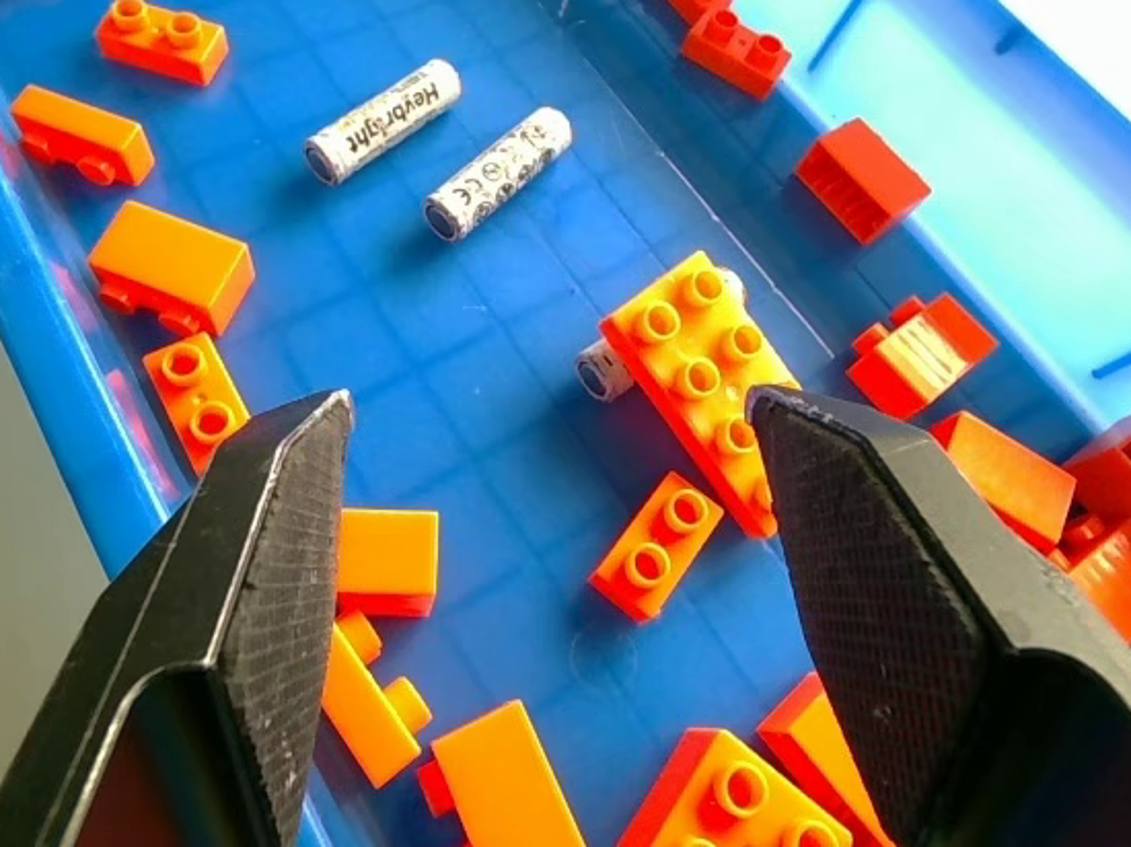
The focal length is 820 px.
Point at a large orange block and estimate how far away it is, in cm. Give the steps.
Position in the image: (685, 338)
Opposite edges: (676, 434), (780, 360)
Apparent span = √((780 - 676)² + (434 - 360)²) = 128 px
Actual span ≈ 3.0 cm
Distance from the camera = focal length × actual span / apparent span = 820 × 3.0 / 128 = 19.2 cm
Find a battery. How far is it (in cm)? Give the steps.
Position in the image: (424, 95)
Opposite edges: (370, 100), (398, 141)
Apparent span = √((398 - 370)² + (141 - 100)²) = 50 px
Actual span ≈ 1.3 cm
Distance from the camera = focal length × actual span / apparent span = 820 × 1.3 / 50 = 21.3 cm
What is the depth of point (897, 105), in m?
0.23
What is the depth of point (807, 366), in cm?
21.0
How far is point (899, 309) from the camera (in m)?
0.21
